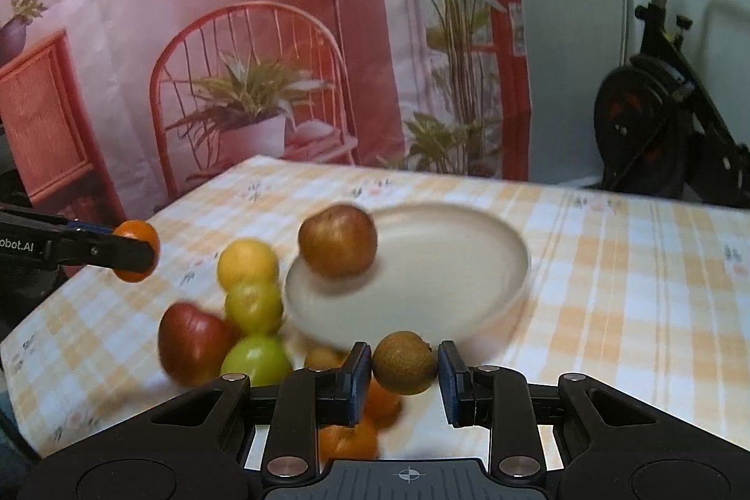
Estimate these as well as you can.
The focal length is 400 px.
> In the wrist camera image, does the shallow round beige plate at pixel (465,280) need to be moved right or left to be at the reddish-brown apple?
left
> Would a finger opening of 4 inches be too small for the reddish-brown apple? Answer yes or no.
no
